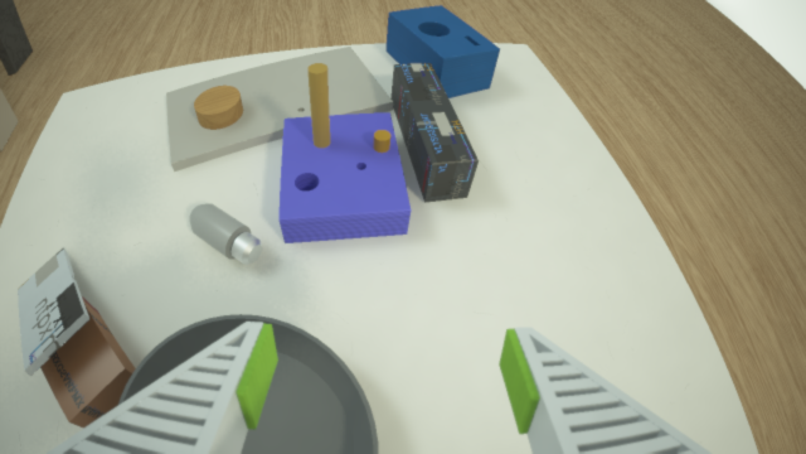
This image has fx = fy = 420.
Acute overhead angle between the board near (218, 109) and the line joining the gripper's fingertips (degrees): 26
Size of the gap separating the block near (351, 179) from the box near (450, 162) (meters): 0.011
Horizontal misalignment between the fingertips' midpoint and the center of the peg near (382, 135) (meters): 0.167
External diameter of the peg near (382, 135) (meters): 0.011
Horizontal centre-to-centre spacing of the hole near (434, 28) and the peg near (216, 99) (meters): 0.197
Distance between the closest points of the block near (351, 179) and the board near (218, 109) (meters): 0.007
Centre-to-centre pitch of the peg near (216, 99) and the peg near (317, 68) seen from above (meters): 0.104
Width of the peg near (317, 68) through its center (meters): 0.012
